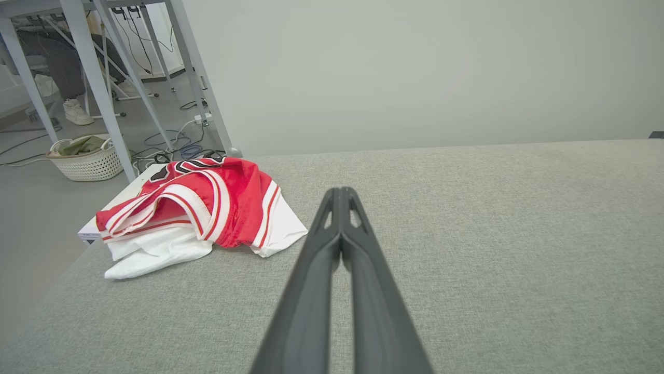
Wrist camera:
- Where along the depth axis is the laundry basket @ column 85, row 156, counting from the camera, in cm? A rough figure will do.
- 105 centimetres.
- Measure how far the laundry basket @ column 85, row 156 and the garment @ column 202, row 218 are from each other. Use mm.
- 1195 millimetres.
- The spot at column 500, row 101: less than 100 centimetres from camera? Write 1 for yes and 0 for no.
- 1
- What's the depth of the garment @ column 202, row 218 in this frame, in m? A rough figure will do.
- 0.28 metres.
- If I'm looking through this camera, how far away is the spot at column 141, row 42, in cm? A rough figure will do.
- 220 centimetres.
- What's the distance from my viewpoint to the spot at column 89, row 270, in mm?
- 297 millimetres.
